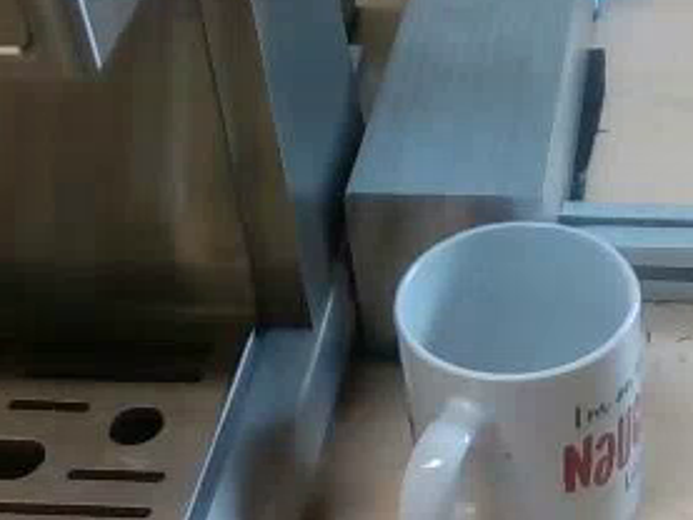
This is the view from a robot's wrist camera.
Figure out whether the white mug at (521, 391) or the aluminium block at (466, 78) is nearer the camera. The white mug is closer.
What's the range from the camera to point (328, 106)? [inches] That's 23.2 in.
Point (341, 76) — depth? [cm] Looks like 60.7 cm.
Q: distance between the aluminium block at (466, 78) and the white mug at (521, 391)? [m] Best guess: 0.203 m.
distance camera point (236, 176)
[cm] Estimated at 53.4 cm.
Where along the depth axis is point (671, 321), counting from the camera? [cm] About 62.3 cm from the camera.
